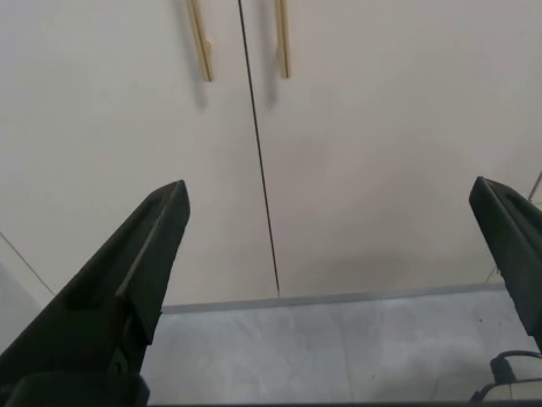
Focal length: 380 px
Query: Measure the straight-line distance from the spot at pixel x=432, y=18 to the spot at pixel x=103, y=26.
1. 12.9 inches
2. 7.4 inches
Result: 1. 12.9 inches
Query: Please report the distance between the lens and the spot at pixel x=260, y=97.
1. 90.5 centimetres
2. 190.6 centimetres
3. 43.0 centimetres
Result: 3. 43.0 centimetres
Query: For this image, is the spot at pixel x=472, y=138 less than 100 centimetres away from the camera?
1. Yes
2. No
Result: 1. Yes
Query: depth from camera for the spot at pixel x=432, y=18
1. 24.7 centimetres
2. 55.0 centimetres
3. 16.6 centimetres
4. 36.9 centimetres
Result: 4. 36.9 centimetres
